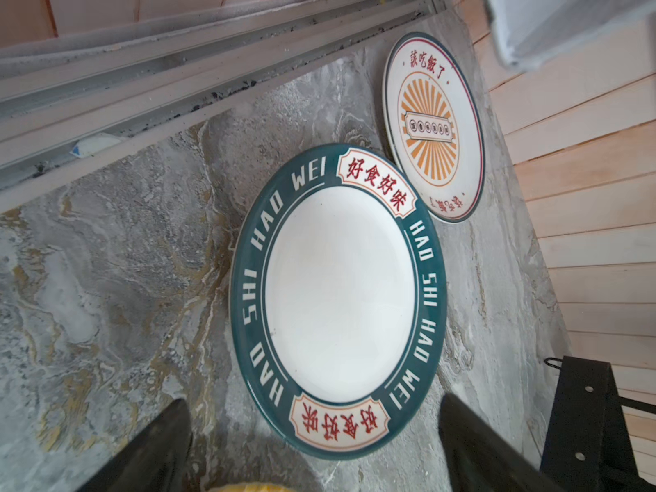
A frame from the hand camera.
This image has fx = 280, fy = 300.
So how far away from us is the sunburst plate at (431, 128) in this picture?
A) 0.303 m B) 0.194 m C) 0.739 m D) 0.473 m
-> A
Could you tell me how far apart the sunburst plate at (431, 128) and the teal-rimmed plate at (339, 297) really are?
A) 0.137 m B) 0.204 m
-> B
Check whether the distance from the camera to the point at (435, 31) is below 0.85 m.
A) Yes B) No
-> A
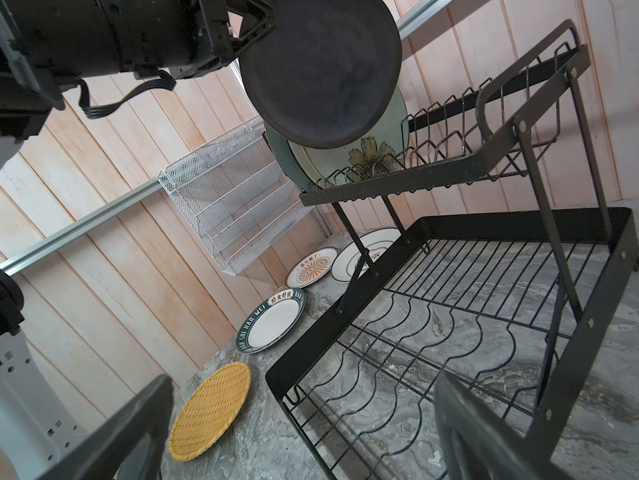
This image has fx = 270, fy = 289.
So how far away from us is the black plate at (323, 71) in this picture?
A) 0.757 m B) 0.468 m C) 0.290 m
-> C
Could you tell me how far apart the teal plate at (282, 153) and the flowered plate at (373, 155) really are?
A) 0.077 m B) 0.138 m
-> B
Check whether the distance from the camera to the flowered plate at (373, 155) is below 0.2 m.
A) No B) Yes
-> A
